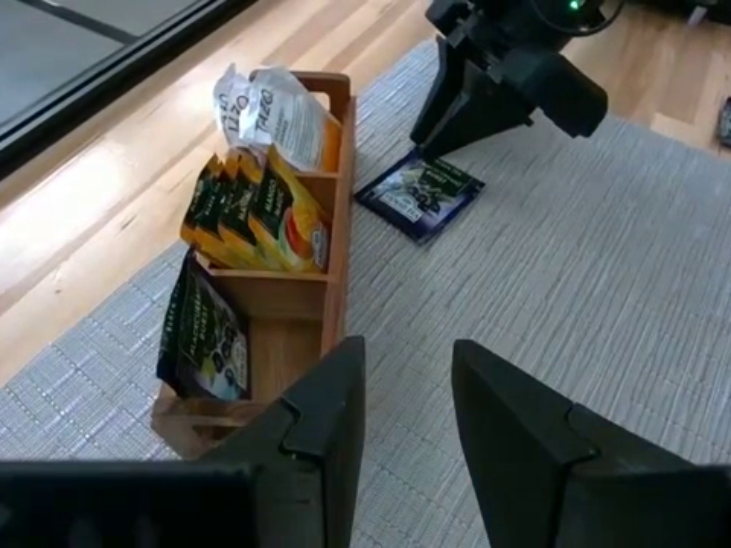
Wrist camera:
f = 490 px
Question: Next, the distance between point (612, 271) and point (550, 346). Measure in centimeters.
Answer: 7.9 centimeters

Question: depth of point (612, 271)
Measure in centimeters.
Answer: 33.0 centimeters

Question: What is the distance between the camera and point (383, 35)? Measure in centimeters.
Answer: 50.0 centimeters

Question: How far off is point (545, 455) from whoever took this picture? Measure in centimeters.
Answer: 6.4 centimeters

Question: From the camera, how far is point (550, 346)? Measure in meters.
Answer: 0.296 meters

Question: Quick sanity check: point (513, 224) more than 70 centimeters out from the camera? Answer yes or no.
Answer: no

